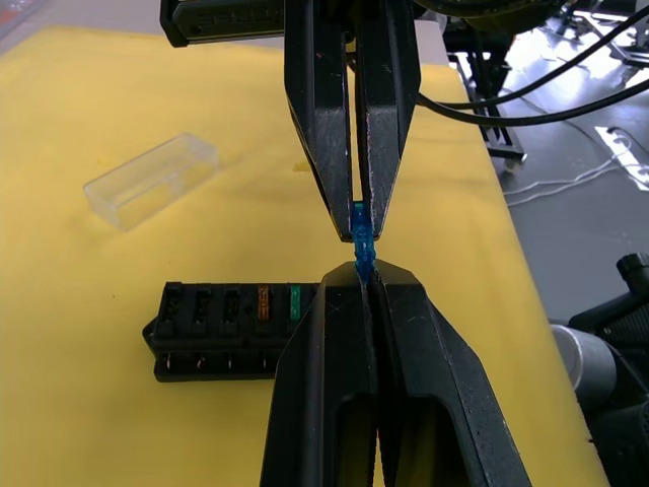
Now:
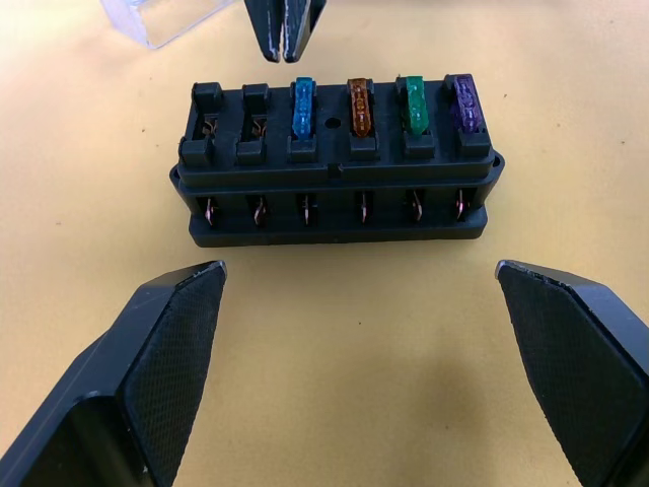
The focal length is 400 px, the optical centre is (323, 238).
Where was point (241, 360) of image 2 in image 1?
[185, 459]
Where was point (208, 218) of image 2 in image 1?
[168, 366]
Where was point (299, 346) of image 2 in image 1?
[221, 448]
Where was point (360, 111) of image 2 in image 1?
[263, 307]
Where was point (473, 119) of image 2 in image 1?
hidden
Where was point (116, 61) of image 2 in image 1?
[95, 237]
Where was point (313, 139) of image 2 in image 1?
[235, 323]
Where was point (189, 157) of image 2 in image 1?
[161, 332]
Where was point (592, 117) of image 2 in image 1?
hidden
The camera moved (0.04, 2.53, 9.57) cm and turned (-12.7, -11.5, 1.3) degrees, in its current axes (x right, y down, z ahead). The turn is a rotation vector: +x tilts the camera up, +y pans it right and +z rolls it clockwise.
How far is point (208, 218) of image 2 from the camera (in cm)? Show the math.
Same point in image 1: (168, 366)
Lens distortion: small
Without the rotation = (168, 366) rotated by (12.7, 11.5, -1.3) degrees = (261, 271)
Shift in x = 261 - 208 = 53 px
Pixels from centre = 261 - 323 = -62 px
Depth = (focal length * move right - pixels from centre * move ahead) / shift = (400 * 0.04 - (-62) * 9.57) / 53 = (16 - (-593.34)) / 53 = 609.34 / 53 = 11.5 cm
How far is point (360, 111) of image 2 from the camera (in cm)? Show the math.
Same point in image 1: (263, 307)
Lens distortion: small
Without the rotation = (263, 307) rotated by (12.7, 11.5, -1.3) degrees = (345, 218)
Shift in y = 218 - 111 = 107 px
Pixels from centre = 218 - 238 = -20 px
Depth = (focal length * move down - pixels from centre * move ahead) / shift = (400 * 2.53 - (-20) * 9.57) / 107 = (1012 - (-191.4)) / 107 = 1203.4 / 107 = 11.2 cm
